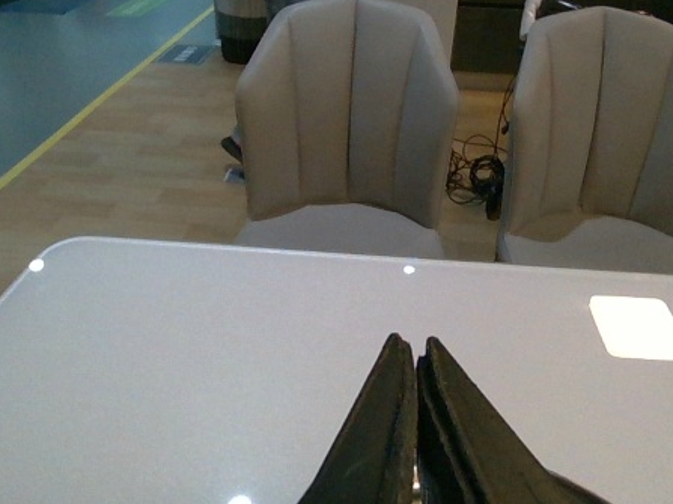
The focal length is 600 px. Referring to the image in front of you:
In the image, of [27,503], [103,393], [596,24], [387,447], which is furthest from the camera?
[596,24]

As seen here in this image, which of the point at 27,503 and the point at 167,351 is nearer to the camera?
the point at 27,503

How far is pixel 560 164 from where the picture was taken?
54.25 inches

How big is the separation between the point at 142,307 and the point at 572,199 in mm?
1109

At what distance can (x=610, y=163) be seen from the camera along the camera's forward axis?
1.374 meters

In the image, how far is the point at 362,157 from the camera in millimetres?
1447

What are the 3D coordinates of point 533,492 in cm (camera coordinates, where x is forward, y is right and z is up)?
(6.7, 2.2, -2.7)

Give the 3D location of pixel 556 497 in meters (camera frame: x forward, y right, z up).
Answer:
(0.067, 0.025, -0.027)

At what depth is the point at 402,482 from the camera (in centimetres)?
6.9

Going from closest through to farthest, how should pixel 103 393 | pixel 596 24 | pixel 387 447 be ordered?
1. pixel 387 447
2. pixel 103 393
3. pixel 596 24

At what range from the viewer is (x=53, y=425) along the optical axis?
0.559 m

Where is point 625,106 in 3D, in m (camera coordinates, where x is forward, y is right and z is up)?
(1.310, 0.650, 0.328)

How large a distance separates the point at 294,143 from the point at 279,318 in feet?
2.639

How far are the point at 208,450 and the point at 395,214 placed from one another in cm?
99.0

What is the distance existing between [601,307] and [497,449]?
68.6 centimetres

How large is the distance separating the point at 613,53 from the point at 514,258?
1.661 feet

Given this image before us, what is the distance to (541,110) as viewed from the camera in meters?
1.281

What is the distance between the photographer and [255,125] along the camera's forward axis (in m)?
1.328

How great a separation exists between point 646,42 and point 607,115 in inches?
6.74

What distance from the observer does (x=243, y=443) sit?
0.540m

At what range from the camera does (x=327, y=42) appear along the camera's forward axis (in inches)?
52.51

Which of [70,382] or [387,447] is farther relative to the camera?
[70,382]

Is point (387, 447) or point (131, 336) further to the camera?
point (131, 336)
